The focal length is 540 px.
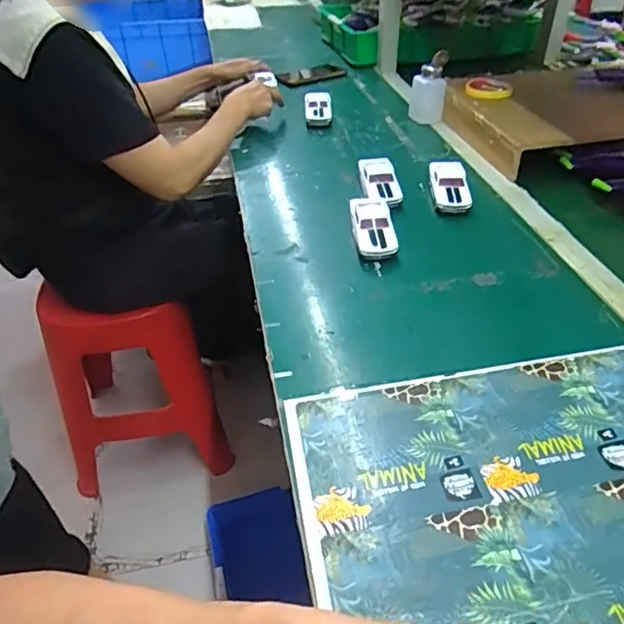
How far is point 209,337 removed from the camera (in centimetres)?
128.8

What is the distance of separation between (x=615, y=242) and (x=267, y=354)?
57.4cm

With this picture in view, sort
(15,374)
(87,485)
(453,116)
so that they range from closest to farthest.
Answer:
1. (453,116)
2. (87,485)
3. (15,374)

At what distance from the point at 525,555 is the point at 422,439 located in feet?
0.42

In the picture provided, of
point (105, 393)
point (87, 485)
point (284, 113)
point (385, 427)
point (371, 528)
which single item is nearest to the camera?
point (371, 528)

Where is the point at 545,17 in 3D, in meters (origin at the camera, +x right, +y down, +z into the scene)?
(0.571, -0.718, 1.324)

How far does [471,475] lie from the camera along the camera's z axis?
455mm

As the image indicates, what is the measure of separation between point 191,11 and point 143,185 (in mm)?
1358

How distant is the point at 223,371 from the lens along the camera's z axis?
147.1 centimetres

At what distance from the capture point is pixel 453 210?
0.79 meters

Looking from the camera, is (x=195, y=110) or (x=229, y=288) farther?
(x=195, y=110)

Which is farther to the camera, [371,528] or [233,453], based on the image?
[233,453]

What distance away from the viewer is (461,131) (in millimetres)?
1009

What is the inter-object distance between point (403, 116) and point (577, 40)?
56.8 centimetres

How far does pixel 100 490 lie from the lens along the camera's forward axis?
1.35 meters

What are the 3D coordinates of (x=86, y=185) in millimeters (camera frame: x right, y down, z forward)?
(-375, -210, 925)

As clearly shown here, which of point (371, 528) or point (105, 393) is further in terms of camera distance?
point (105, 393)

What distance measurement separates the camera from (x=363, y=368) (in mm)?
564

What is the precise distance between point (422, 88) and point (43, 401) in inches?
61.37

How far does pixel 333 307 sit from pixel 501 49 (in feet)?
3.57

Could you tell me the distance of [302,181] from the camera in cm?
92.7

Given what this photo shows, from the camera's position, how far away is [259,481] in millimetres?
1388

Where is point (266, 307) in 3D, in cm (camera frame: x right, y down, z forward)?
(-5.4, -0.5, 65.1)
